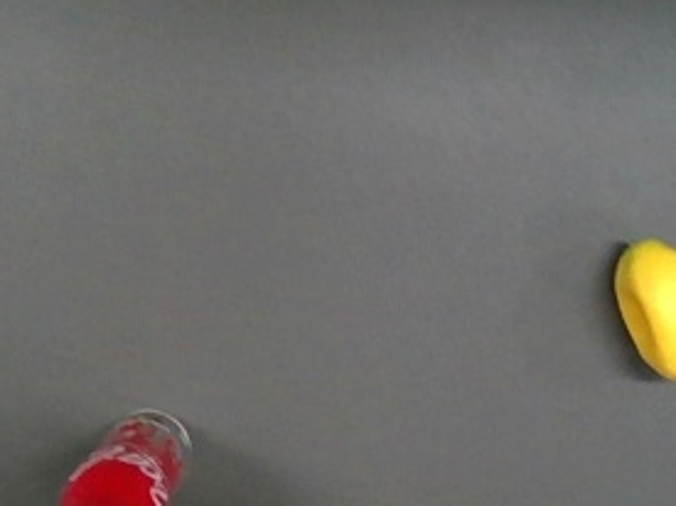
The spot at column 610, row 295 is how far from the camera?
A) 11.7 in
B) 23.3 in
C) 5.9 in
B
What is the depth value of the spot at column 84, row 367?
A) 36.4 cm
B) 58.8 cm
B
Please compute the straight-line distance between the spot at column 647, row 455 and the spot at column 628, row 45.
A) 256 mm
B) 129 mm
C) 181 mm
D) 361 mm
A
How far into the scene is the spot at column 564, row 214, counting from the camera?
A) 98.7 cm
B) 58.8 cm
B
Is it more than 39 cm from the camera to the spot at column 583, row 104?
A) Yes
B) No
A
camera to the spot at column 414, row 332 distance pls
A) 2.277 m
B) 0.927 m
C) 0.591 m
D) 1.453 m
C
